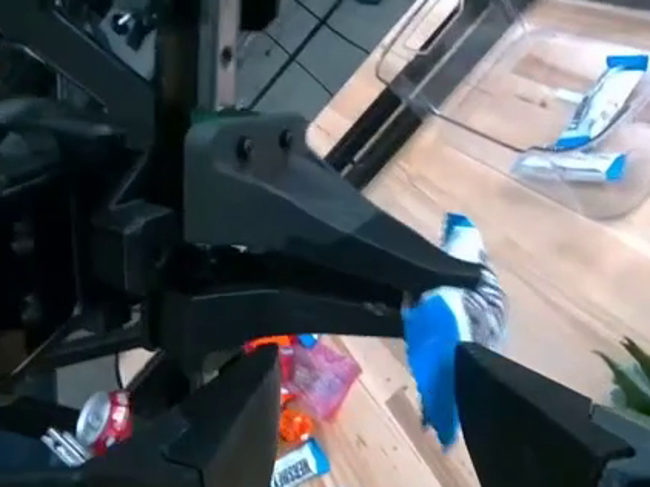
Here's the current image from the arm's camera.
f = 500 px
For this image, determine the depth of the pink wrapper. No need to be exact.
49 centimetres
Find the gripper-frame vertical offset from the pointing axis to the pink wrapper. No need to be exact.
Down 20 centimetres
In this picture, the pink wrapper is left of the gripper or right?
Left
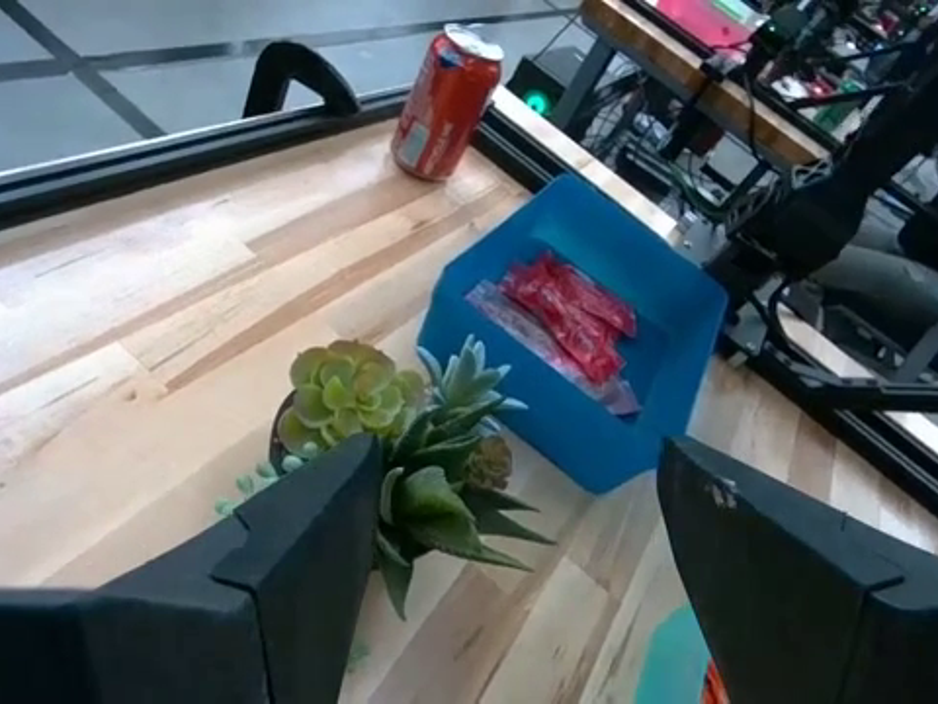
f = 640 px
For this image, determine the depth of the blue bin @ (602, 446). No need to be exact.
40 centimetres
In this picture, the blue bin is left of the gripper or right?
Right
